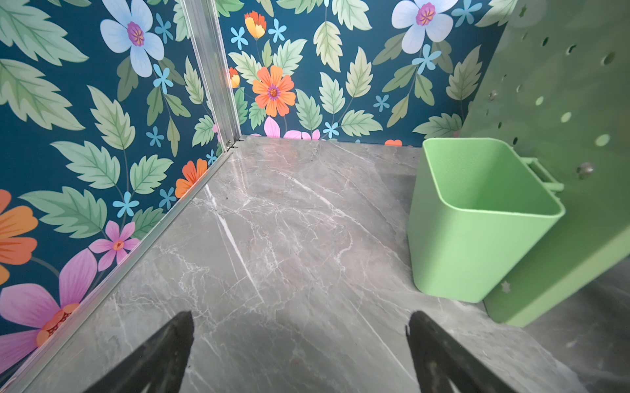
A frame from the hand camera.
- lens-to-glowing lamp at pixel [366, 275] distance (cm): glowing lamp not visible
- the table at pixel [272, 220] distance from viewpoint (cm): 27.6
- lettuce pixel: not visible
